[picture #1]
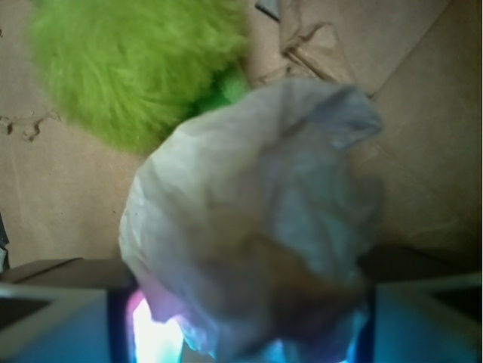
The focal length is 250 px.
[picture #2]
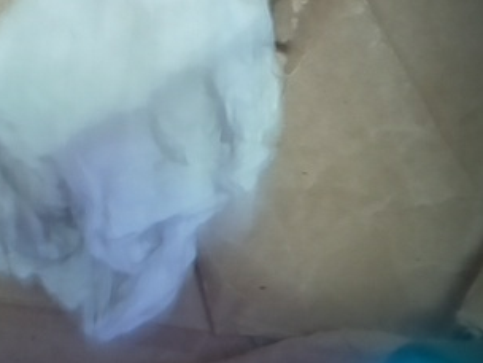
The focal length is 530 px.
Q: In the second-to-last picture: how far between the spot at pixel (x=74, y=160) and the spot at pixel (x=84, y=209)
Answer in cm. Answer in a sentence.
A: The 3D distance between the spot at pixel (x=74, y=160) and the spot at pixel (x=84, y=209) comes to 1.6 cm.
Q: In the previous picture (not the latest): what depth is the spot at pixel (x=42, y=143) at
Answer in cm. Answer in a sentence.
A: Relative to the camera, the spot at pixel (x=42, y=143) sits at a depth of 7.7 cm.
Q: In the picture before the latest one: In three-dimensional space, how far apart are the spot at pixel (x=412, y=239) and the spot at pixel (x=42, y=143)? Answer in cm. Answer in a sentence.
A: From the spot at pixel (x=412, y=239) to the spot at pixel (x=42, y=143) it is 11.3 cm.
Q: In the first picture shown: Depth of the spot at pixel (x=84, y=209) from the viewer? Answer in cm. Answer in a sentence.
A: The distance between the camera and the spot at pixel (x=84, y=209) comes out to 7.8 cm.
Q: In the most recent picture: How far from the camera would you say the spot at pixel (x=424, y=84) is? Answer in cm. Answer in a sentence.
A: The distance between the camera and the spot at pixel (x=424, y=84) comes out to 11.3 cm.
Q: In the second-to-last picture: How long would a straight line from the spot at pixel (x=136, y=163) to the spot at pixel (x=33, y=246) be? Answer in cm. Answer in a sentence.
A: Measured point to point, the spot at pixel (x=136, y=163) and the spot at pixel (x=33, y=246) are 4.9 cm apart.
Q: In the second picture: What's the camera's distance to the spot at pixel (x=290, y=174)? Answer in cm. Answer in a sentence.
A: The camera is separated from the spot at pixel (x=290, y=174) by 10.8 cm.
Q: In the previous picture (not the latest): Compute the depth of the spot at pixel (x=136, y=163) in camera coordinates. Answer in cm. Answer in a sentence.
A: The camera sees the spot at pixel (x=136, y=163) at a depth of 7.4 cm.
